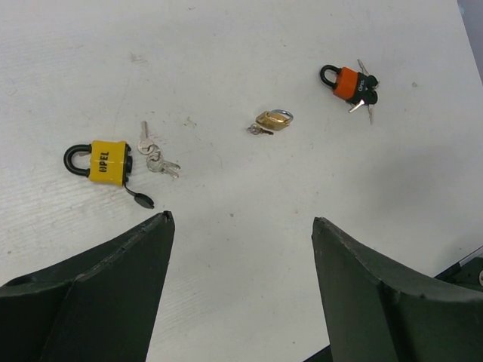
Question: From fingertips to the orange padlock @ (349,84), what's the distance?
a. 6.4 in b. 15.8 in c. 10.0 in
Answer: b

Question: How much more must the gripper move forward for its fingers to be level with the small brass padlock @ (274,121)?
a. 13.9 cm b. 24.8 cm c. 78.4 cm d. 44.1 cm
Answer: b

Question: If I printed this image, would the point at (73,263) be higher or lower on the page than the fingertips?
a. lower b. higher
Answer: a

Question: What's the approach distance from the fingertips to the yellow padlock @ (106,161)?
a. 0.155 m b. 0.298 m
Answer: a

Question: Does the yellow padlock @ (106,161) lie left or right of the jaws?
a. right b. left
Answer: b

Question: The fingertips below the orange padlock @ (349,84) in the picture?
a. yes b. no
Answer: a

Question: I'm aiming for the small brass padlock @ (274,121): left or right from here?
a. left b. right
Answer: b

